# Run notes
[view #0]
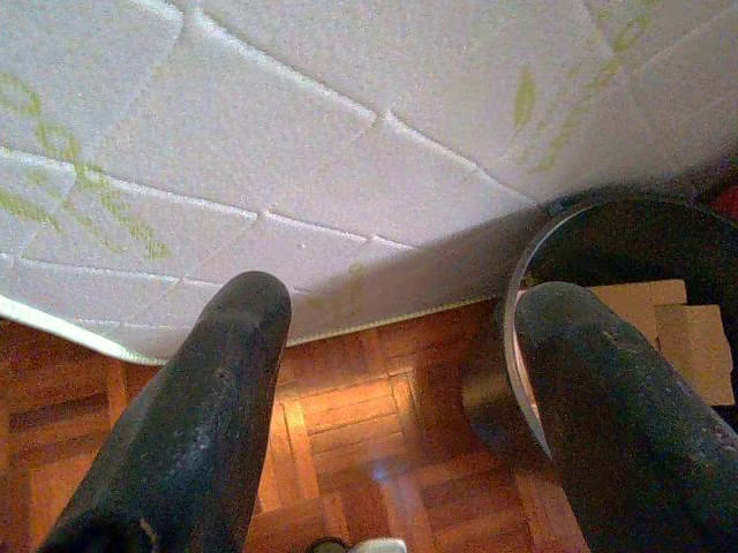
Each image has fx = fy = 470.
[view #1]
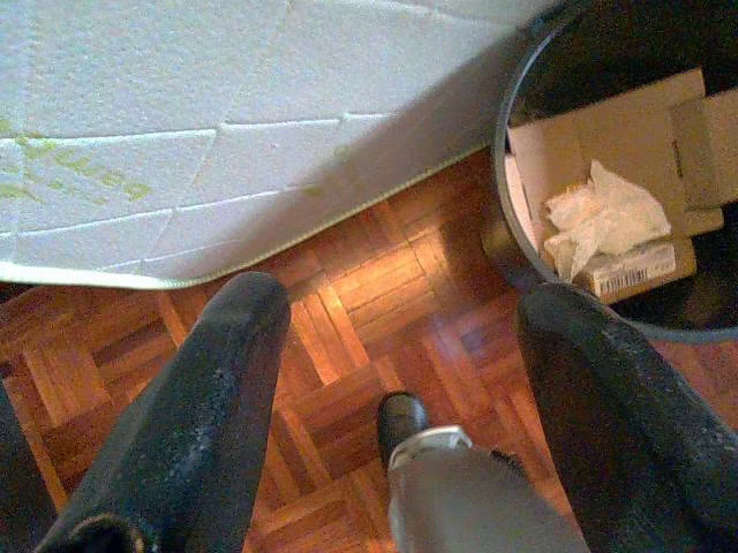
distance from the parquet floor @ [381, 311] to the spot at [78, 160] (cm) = 44
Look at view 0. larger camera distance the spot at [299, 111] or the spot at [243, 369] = spot at [299, 111]
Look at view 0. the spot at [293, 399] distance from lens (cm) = 62
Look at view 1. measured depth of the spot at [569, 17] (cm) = 35
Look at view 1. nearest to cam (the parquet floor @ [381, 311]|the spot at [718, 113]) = spot at [718, 113]
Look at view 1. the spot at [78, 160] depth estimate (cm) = 27
